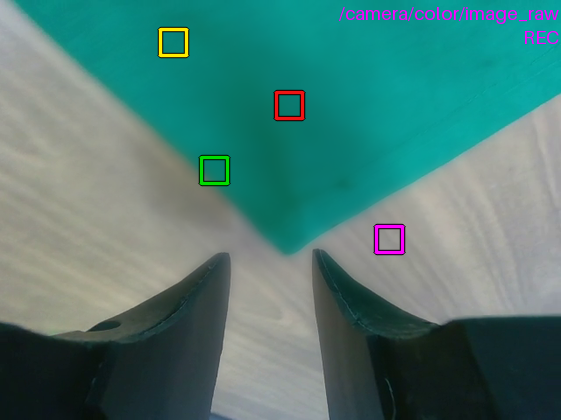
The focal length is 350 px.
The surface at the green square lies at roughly one hundred forty-two millimetres from the camera.
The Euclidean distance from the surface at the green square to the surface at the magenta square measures ninety-eight millimetres.
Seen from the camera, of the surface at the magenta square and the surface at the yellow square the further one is the surface at the magenta square.
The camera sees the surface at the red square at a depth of one hundred thirty millimetres.
